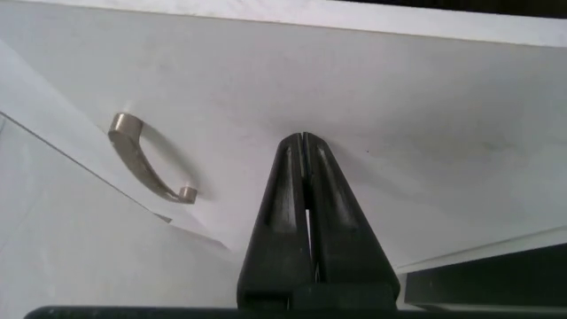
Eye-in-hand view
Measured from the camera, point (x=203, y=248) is 0.854 meters away.
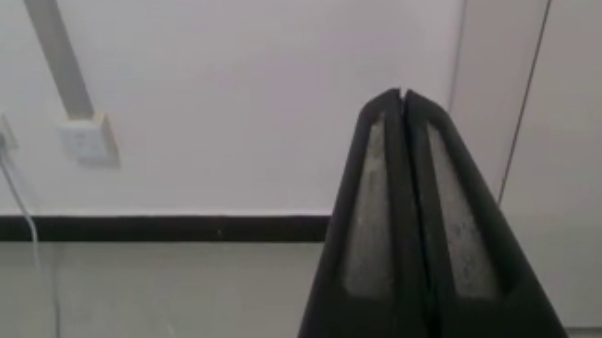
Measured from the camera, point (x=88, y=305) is 1.067 meters away.
